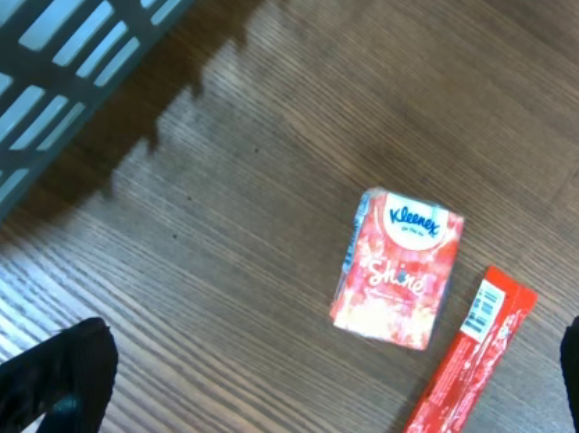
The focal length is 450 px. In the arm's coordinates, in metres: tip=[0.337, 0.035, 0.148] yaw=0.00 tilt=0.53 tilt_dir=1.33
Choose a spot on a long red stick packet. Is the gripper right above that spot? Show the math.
Long red stick packet: pixel (504, 300)
Where the gripper would land: (299, 258)
Error right in the image ≈ 0.123 m
Error up in the image ≈ -0.026 m
Image right, in the arm's axes = (cos(yaw), sin(yaw)) = (cos(0.00), sin(0.00)) = (1.000, 0.000)
Image up, in the arm's axes = (-sin(yaw), cos(yaw)) = (0.000, 1.000)
Move = error right × image right + error up × image up = 0.123 × (1.000, 0.000) + (-0.026) × (0.000, 1.000) = (0.123, -0.026) m
Target = tip + move = (0.337, 0.035) + (0.123, -0.026) = (0.460, 0.009) m
Length of the move = √(0.123² + (-0.026)²) = 0.126 m
Lined up (within 0.02 m)? 0.126 ≥ 0.02, so no
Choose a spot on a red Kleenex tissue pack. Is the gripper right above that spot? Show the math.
Red Kleenex tissue pack: pixel (406, 236)
Where the gripper would land: (299, 258)
Error right in the image ≈ 0.053 m
Error up in the image ≈ 0.014 m
Image right, in the arm's axes = (cos(yaw), sin(yaw)) = (cos(0.00), sin(0.00)) = (1.000, 0.000)
Image up, in the arm's axes = (-sin(yaw), cos(yaw)) = (0.000, 1.000)
Move = error right × image right + error up × image up = 0.053 × (1.000, 0.000) + 0.014 × (0.000, 1.000) = (0.053, 0.014) m
Target = tip + move = (0.337, 0.035) + (0.053, 0.014) = (0.390, 0.049) m
Length of the move = √(0.053² + 0.014²) = 0.055 m
Lined up (within 0.02 m)? 0.055 ≥ 0.02, so no
